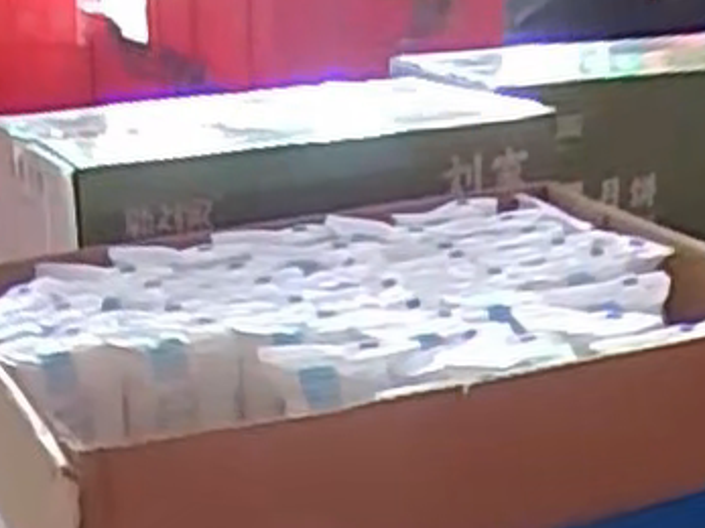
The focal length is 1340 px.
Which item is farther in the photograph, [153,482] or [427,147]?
[427,147]

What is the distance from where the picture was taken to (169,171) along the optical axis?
959 mm

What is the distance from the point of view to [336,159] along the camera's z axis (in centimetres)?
105.9

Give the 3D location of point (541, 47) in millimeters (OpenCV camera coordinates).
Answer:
(201, -230, 1439)

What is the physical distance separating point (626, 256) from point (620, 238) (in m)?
0.03

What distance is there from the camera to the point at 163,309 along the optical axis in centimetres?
78.3

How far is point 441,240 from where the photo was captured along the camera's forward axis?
898mm

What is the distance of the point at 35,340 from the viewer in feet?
2.32

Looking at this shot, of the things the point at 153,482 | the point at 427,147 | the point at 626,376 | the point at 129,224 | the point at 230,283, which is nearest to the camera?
the point at 153,482

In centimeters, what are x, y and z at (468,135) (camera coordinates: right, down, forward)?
(9.6, -10.7, 111.7)

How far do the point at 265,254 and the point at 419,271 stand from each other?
9.9cm

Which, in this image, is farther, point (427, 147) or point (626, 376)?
point (427, 147)

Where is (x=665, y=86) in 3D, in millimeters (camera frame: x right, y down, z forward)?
(308, -175, 1327)

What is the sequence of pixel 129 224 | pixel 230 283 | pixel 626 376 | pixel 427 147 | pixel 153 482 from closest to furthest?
pixel 153 482 → pixel 626 376 → pixel 230 283 → pixel 129 224 → pixel 427 147

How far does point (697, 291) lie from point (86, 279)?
0.38 meters

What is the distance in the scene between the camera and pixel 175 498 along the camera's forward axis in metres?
0.57

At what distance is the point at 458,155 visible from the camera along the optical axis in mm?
1062

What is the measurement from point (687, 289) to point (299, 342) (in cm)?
26.9

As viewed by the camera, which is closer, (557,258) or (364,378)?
(364,378)

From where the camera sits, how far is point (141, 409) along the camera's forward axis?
711mm

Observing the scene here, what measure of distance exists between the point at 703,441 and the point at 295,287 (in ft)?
0.83

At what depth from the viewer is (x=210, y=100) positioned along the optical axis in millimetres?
1176

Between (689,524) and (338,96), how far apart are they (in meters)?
0.54
